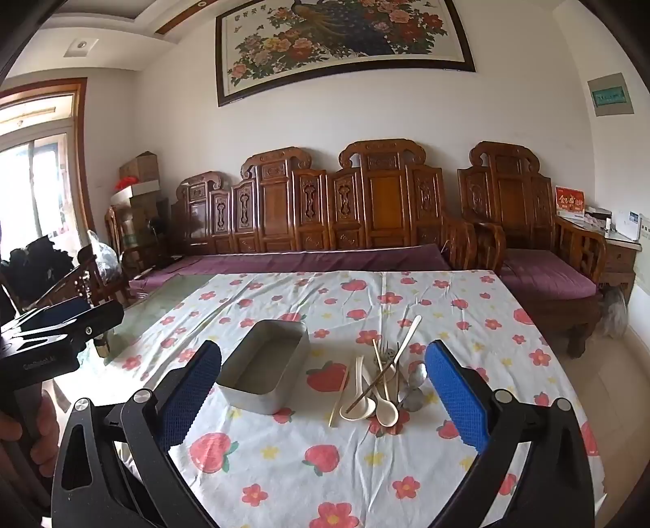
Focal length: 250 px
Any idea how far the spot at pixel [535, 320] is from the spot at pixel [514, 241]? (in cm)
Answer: 64.7 cm
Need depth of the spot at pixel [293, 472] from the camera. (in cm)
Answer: 25.9 cm
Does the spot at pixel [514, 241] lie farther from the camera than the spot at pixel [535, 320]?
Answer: Yes
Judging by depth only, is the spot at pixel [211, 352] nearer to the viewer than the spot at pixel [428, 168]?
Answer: Yes
